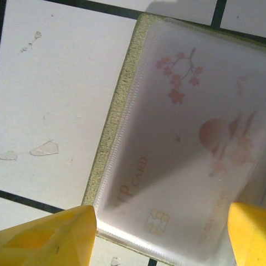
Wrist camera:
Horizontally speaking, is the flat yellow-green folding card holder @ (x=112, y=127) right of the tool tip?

no

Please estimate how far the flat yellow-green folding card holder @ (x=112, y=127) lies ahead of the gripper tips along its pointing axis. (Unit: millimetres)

approximately 23 millimetres

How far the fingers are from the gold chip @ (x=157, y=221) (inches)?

approximately 0.1 inches

